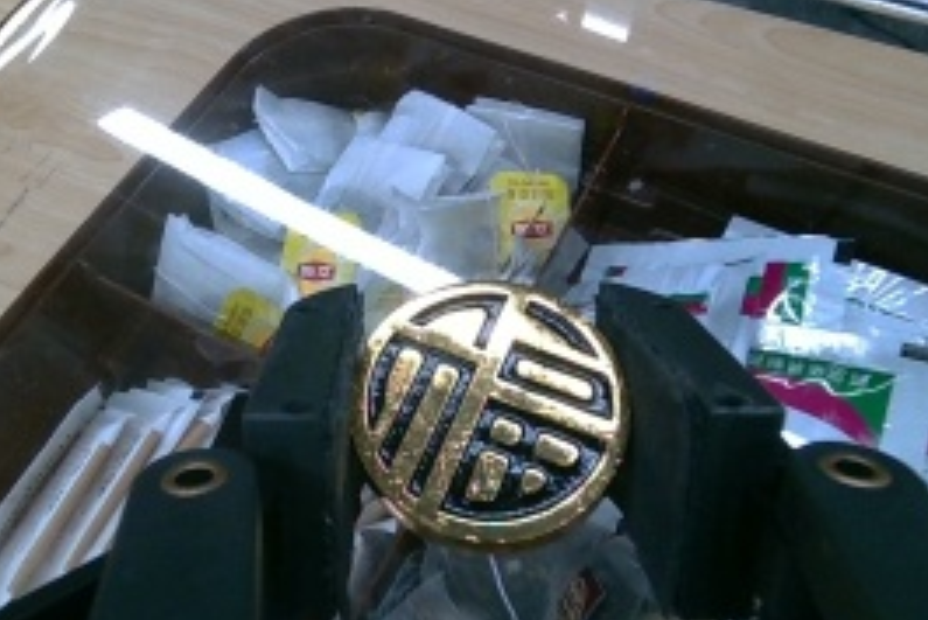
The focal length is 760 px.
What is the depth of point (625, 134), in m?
0.245
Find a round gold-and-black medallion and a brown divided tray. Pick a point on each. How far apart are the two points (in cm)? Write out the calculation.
Round gold-and-black medallion: pixel (492, 411), depth ≈ 8.8 cm
Brown divided tray: pixel (688, 169), depth ≈ 24.5 cm
Offset across the image ≈ 9.5 cm
Depth offset = 24.5 - 8.8 = 15.7 cm
Distance = √(offset across the image² + depth offset²) = √(9.5² + 15.7²) = 18.4 cm
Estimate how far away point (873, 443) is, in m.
0.185
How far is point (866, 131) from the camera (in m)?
0.298
